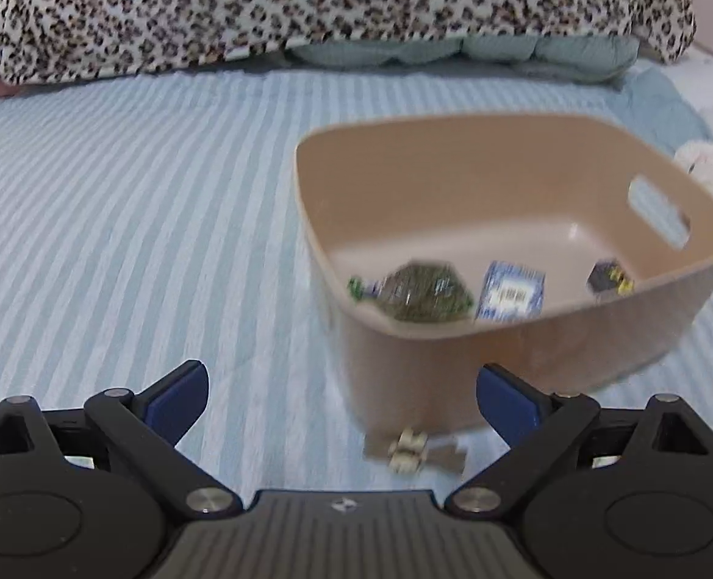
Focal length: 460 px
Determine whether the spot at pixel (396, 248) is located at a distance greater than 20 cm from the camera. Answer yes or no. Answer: yes
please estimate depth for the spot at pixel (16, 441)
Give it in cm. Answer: I'd say 7.5 cm.
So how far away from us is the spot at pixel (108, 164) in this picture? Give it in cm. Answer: It's roughly 44.7 cm from the lens.
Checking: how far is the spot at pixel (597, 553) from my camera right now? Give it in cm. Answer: Approximately 4.7 cm.
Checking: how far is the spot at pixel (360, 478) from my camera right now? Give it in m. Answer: I'd estimate 0.240 m.
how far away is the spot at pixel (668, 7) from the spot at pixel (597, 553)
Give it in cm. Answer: About 98.6 cm.
